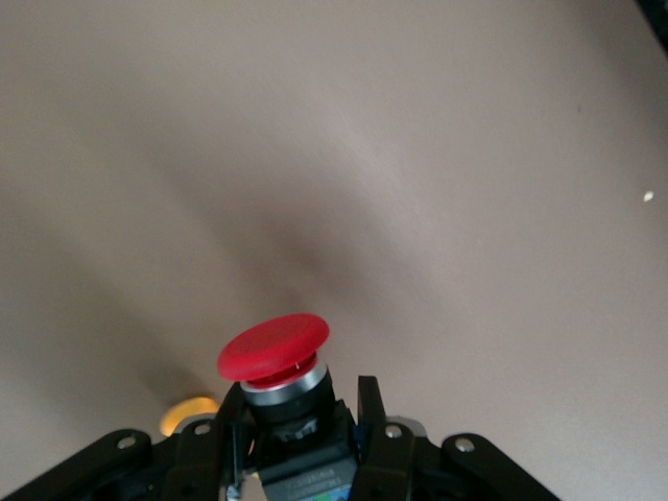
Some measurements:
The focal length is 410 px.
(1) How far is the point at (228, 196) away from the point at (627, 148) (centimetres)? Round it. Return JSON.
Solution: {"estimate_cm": 28}
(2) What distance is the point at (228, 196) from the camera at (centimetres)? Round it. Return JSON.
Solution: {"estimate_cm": 28}
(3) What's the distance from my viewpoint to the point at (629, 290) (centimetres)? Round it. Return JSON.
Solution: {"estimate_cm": 30}
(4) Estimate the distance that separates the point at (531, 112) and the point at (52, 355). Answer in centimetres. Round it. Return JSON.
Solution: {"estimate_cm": 38}
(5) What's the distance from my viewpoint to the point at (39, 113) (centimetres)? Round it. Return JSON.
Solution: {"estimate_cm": 26}
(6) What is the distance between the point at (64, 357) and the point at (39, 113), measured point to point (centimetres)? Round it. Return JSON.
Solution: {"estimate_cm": 17}
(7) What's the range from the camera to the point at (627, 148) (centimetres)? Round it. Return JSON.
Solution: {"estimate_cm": 28}
